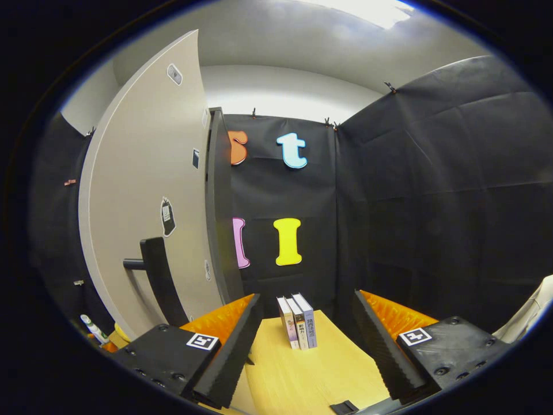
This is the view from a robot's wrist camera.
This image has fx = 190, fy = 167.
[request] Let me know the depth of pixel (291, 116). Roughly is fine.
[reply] Pixel (291, 116) sits about 32 cm away.
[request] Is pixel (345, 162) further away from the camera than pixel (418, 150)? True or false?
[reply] True.
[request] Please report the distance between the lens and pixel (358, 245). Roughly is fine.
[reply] I'd estimate 25 cm.
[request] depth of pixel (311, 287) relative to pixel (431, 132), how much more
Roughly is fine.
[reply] Close to 15 cm.
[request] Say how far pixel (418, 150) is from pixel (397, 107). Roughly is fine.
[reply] Straight line: 8 cm.
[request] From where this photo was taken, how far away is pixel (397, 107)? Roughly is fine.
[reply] The camera is 17 cm from pixel (397, 107).
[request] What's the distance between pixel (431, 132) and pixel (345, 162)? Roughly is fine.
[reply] approx 17 cm
